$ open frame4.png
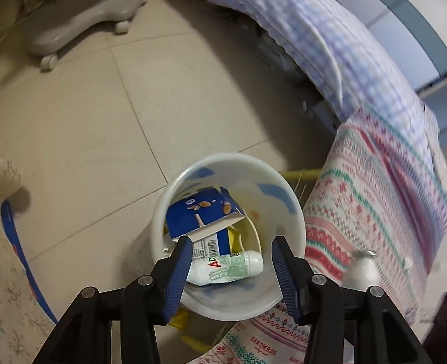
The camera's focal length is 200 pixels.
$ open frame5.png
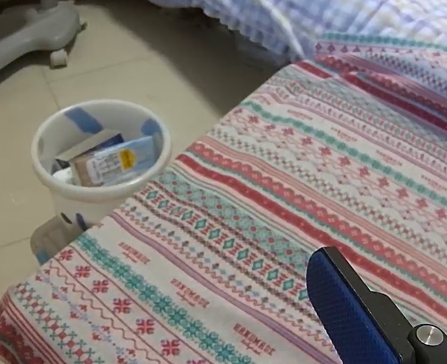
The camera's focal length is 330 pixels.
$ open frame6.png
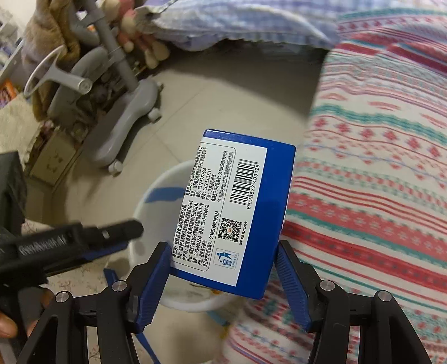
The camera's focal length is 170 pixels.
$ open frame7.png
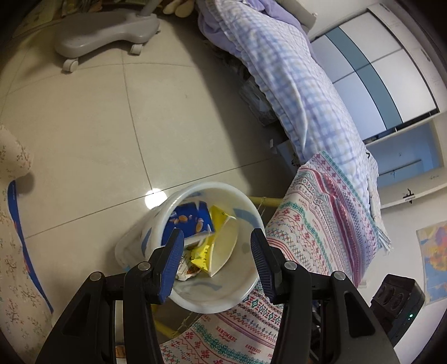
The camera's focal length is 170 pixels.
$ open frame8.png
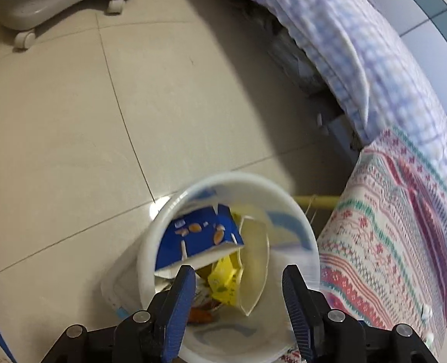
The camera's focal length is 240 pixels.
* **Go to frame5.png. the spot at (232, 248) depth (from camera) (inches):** 13
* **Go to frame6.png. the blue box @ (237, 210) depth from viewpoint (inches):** 4
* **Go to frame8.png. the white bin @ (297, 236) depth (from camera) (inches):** 10
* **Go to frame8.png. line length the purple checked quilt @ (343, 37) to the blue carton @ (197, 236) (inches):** 22
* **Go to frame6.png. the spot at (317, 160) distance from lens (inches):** 6
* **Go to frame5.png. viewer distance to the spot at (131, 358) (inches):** 10
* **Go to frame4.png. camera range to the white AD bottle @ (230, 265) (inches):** 10
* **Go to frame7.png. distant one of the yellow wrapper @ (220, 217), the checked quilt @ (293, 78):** checked quilt
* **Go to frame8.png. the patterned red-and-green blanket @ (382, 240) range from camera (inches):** 11
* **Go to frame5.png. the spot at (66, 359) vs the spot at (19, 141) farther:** spot at (19, 141)
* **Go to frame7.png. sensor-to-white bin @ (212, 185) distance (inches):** 9
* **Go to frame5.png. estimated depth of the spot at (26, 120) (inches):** 36
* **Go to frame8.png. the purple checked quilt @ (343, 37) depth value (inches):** 17
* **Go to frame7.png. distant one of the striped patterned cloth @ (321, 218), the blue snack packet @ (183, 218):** striped patterned cloth
